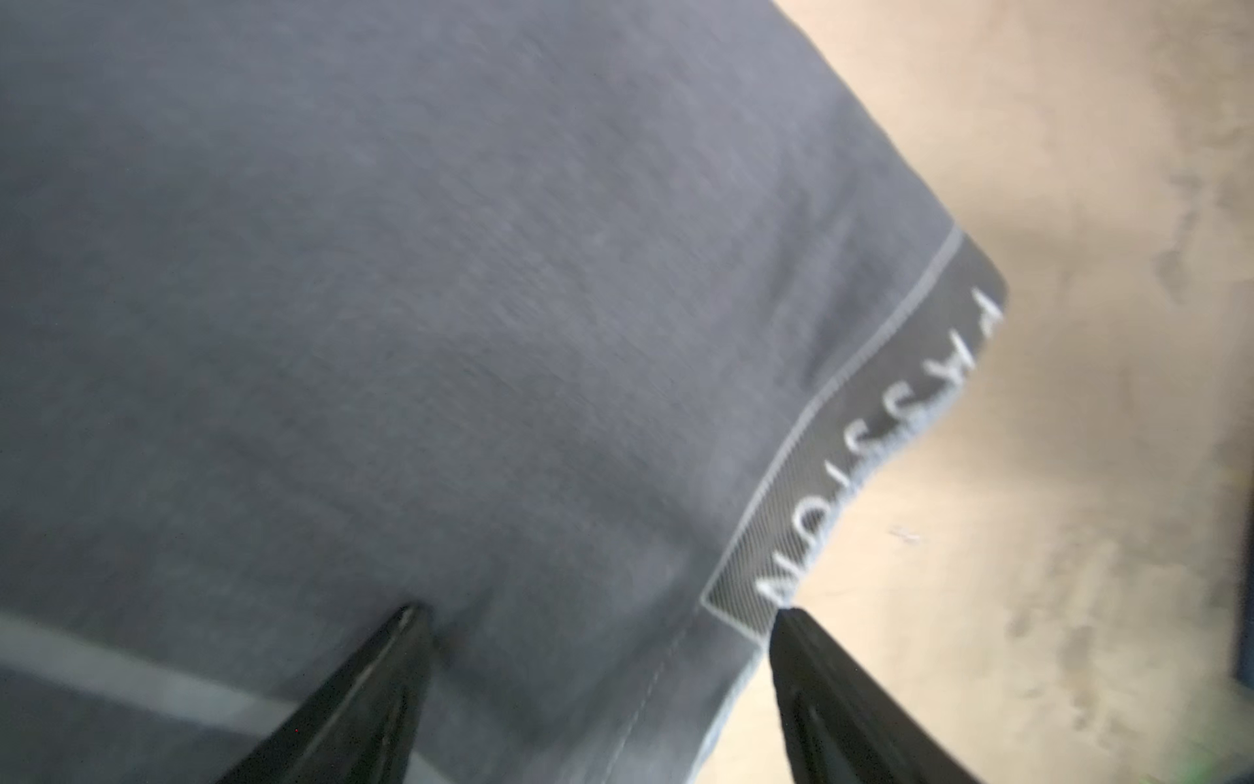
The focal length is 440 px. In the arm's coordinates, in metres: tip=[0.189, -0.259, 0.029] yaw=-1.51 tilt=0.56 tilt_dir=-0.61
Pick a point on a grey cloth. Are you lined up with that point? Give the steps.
Grey cloth: at (450, 284)
Where the gripper would land: (602, 614)
Error right in the picture ≈ -0.032 m
Error up in the picture ≈ 0.069 m
Picture right, in the arm's axes = (cos(yaw), sin(yaw)) = (cos(-1.51), sin(-1.51)) = (0.061, -0.998)
Picture up, in the arm's axes = (-sin(yaw), cos(yaw)) = (0.998, 0.061)
Move = error right * picture right + error up * picture up = -0.032 * (0.061, -0.998) + 0.069 * (0.998, 0.061) = (0.067, 0.036) m
Target = tip + move = (0.189, -0.259) + (0.067, 0.036) = (0.256, -0.223) m
Length of the move = sqrt(0.067^2 + 0.036^2) = 0.076 m
Lined up (within 0.02 m)? 0.076 >= 0.02, so no
